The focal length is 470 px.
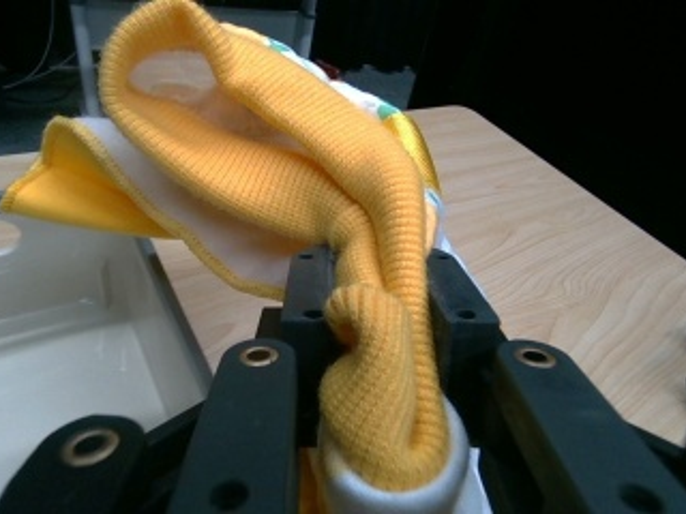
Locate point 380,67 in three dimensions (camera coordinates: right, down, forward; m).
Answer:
(0.190, -0.975, 2.397)

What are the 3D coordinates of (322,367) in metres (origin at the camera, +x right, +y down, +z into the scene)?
(-0.004, 0.019, 0.081)

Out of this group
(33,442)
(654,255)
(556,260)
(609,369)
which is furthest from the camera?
(654,255)

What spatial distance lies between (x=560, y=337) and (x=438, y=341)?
32.7 centimetres

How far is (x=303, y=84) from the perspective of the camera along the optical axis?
0.111m

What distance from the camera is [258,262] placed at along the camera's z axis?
146 millimetres

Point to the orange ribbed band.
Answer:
[341, 193]

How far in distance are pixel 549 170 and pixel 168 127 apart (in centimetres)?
55.1

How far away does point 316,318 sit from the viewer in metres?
0.081

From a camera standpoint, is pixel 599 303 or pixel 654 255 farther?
pixel 654 255

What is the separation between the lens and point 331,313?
0.260 ft

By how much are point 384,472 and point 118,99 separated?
101 millimetres

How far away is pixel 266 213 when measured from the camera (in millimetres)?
116

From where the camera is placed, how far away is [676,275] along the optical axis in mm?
471

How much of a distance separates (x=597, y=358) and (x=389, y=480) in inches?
13.81

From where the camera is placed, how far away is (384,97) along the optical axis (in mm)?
2209

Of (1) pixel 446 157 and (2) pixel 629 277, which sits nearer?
(2) pixel 629 277

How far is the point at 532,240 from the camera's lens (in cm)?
45.9
